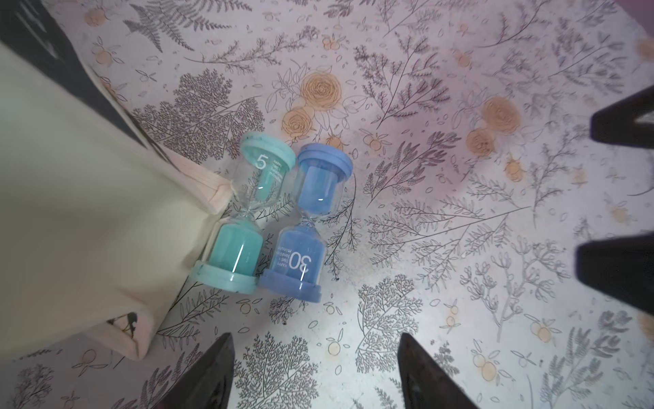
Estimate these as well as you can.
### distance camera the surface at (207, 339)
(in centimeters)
16.3

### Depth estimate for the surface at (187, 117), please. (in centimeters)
19.6

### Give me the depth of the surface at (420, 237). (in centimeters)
19.3

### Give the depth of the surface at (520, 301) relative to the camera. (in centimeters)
18.8

